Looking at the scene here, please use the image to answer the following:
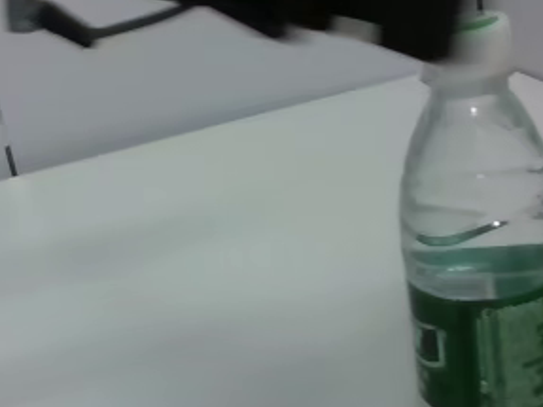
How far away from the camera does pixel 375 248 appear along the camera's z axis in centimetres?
66.8

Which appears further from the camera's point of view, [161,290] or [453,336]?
[161,290]

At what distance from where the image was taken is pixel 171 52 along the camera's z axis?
908mm

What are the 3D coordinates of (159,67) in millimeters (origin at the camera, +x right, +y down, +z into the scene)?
(-89, -108, 910)

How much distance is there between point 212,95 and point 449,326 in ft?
1.73

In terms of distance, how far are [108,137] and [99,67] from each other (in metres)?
0.06

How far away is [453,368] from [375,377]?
10.1cm

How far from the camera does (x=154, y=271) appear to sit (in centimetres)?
68.1

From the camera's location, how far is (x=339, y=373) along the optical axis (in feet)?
1.79

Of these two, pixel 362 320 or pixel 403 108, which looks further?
pixel 403 108

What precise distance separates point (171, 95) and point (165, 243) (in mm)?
231

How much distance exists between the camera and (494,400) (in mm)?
440

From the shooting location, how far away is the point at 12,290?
683mm

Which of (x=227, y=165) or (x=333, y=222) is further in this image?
(x=227, y=165)

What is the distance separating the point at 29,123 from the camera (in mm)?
893

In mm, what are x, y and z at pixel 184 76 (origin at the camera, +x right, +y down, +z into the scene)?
(-70, -102, 918)

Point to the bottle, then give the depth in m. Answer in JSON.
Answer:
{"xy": [487, 288], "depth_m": 0.423}

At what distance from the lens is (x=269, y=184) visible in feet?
2.58
